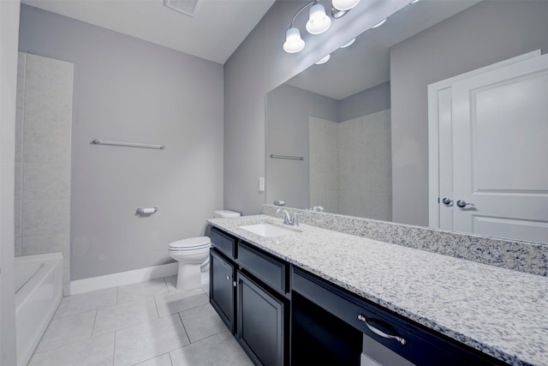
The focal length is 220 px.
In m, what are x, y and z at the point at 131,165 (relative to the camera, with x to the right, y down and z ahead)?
(-1.54, -0.18, 2.38)

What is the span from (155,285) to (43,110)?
195cm

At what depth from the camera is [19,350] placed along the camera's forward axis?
1.23m

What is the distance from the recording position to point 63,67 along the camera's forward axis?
2072 millimetres

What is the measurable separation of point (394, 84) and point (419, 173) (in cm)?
47

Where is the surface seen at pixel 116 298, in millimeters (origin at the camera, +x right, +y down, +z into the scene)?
(-1461, 1069, 2045)

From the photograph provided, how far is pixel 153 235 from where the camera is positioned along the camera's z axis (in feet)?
8.17

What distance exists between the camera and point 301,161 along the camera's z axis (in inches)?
69.9

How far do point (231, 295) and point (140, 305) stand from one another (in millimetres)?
1091

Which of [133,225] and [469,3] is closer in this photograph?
[469,3]

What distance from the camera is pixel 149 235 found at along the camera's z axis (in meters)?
2.47

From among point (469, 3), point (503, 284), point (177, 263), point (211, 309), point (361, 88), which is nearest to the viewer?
point (503, 284)

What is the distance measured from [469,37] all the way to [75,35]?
3.09m

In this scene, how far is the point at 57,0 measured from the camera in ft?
6.25

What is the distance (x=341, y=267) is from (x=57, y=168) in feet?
8.48

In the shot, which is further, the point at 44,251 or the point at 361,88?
the point at 44,251

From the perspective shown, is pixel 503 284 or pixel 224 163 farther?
pixel 224 163

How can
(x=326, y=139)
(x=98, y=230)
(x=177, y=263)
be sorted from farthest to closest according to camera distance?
(x=177, y=263)
(x=98, y=230)
(x=326, y=139)

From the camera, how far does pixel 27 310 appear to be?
1.34 metres

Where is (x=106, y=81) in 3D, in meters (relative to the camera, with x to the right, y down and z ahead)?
(-1.72, -1.04, 2.27)

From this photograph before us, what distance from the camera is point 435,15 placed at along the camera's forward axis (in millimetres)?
952

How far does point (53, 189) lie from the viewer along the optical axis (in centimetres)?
202

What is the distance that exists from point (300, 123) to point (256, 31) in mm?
1222
